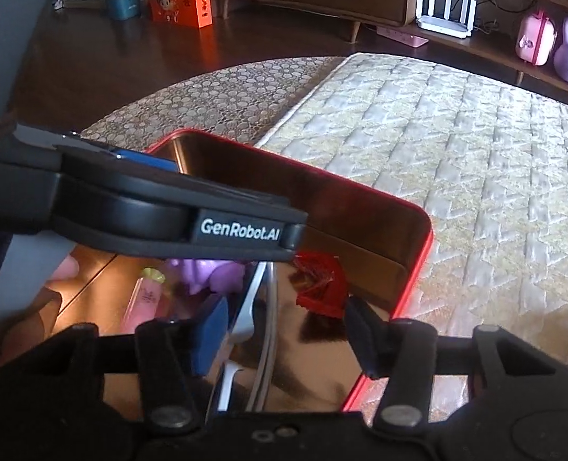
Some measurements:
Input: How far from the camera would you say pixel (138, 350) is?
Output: 7.9 centimeters
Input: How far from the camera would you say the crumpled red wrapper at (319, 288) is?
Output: 21.0 centimeters
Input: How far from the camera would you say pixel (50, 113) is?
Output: 147.0 centimeters
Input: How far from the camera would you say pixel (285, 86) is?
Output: 43.2 centimeters
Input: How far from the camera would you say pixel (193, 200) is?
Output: 9.8 centimeters
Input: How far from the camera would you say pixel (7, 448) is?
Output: 4.1 centimeters
